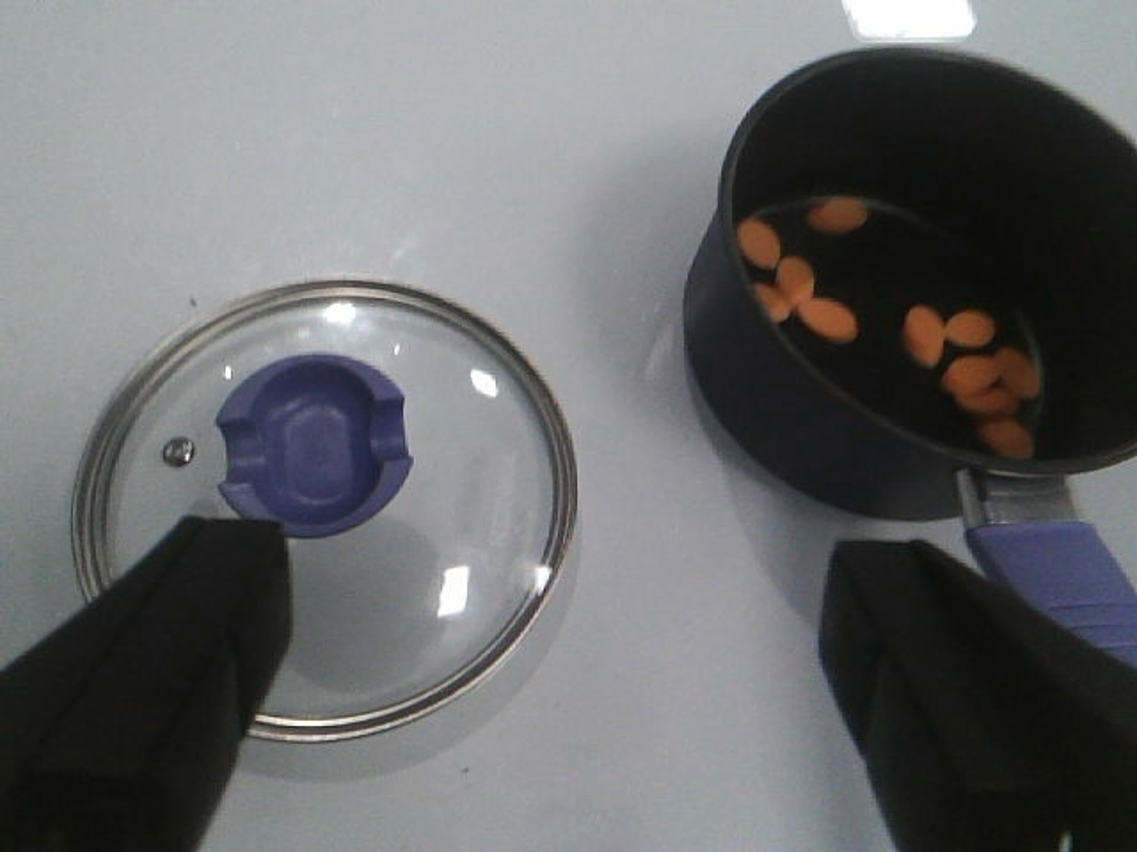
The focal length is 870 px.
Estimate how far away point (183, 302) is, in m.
0.343
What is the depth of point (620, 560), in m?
0.321
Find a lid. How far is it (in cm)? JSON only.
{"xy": [286, 409], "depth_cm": 27.9}
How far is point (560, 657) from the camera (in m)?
0.304
